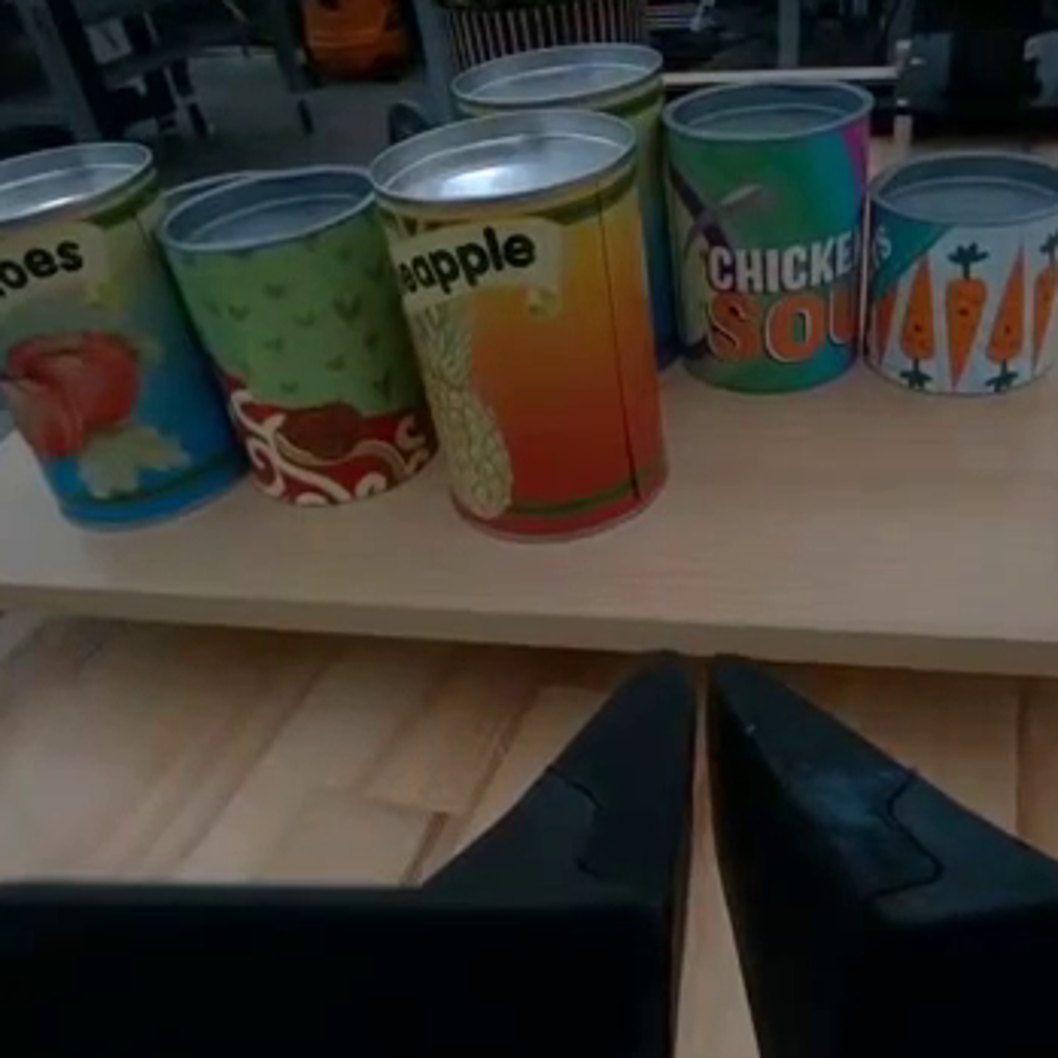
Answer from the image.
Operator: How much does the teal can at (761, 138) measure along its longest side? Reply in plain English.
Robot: The actual length of the teal can at (761, 138) is close to 94 millimeters.
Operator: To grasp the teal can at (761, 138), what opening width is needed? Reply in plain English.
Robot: From the image, the width of the teal can at (761, 138) is estimated at 59 millimeters.
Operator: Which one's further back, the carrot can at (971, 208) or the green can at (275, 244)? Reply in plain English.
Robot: Of the carrot can at (971, 208) and the green can at (275, 244), the one with the larger depth is the carrot can.
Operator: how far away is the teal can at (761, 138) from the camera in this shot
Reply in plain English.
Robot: In camera coordinates, the teal can at (761, 138) has a depth of 282 millimeters.
